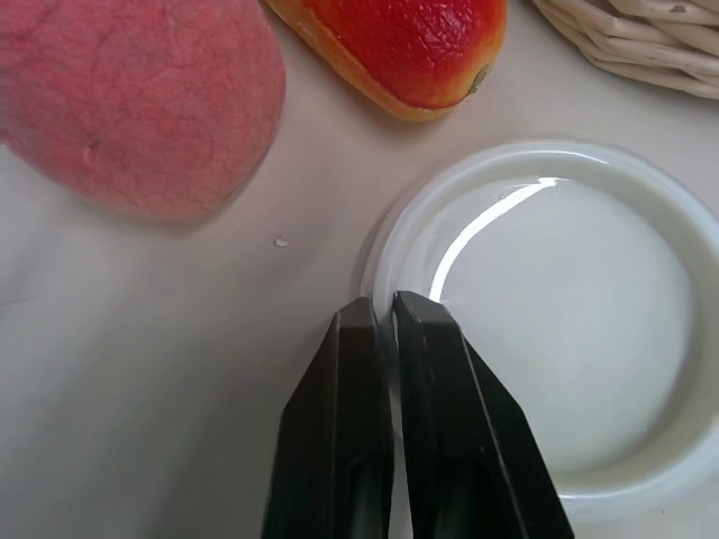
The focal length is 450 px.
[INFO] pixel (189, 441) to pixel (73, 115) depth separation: 2.0 centimetres
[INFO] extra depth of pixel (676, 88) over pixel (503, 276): 2.2 centimetres
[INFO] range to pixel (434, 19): 10.1 centimetres
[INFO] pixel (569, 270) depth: 11.5 centimetres
